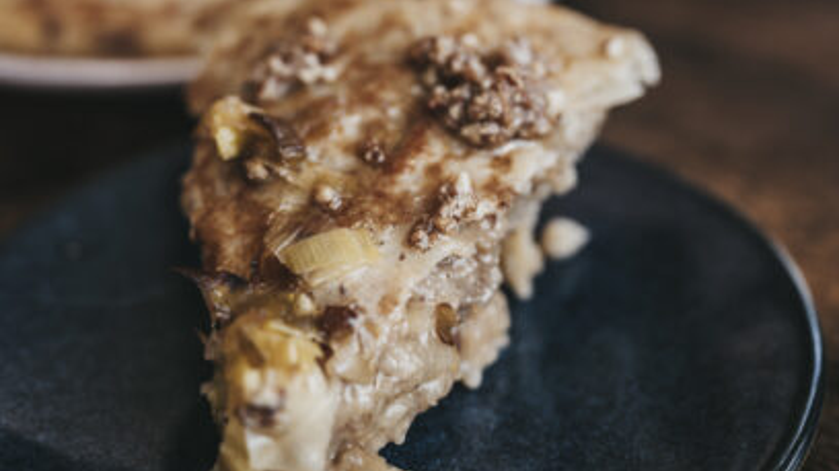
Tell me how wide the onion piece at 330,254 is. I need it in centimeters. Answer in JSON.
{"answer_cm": 1.0}
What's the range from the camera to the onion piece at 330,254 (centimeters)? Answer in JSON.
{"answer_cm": 37.3}
